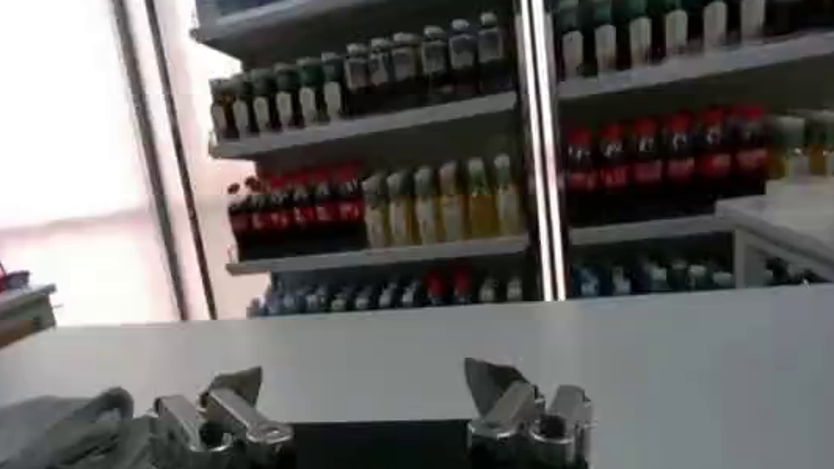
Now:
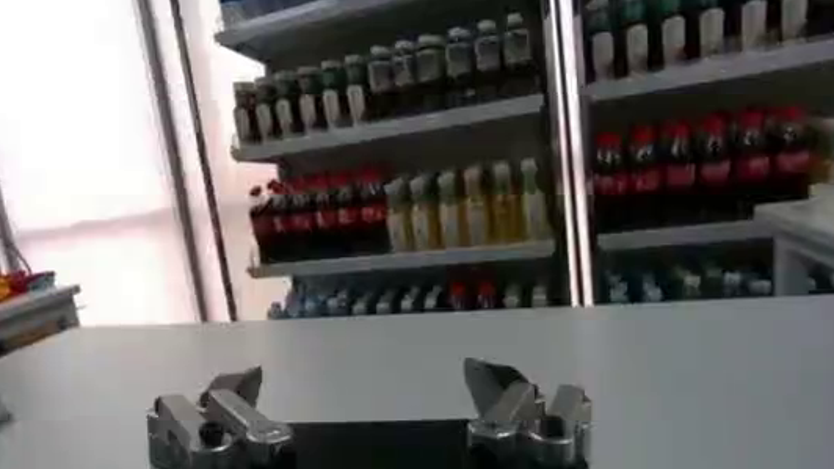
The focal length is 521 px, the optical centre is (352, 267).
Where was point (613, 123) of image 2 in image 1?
[583, 120]
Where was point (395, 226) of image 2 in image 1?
[373, 222]
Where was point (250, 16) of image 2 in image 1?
[225, 13]
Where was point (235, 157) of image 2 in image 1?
[213, 154]
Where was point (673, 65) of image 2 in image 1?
[639, 64]
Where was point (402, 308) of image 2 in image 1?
[380, 303]
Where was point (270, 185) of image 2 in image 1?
[248, 183]
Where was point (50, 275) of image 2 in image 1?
[25, 274]
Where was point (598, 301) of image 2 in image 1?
[570, 295]
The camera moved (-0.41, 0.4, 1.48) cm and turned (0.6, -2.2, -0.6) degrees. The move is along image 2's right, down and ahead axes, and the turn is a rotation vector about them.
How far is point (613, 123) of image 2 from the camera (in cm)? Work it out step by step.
Match in image 1: (583, 120)
Lens distortion: small
With the camera's turn undone = (583, 120) rotated by (-0.6, 2.2, 0.6) degrees = (608, 126)
Parallax in x = 608 - 613 = -5 px, too small to triangulate
Depth by eye ~ 143.3 cm
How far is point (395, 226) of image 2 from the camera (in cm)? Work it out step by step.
Match in image 1: (373, 222)
Lens distortion: small
With the camera's turn undone = (373, 222) rotated by (-0.6, 2.2, 0.6) degrees = (393, 228)
Parallax in x = 393 - 395 = -2 px, too small to triangulate
Depth by eye ~ 143.0 cm
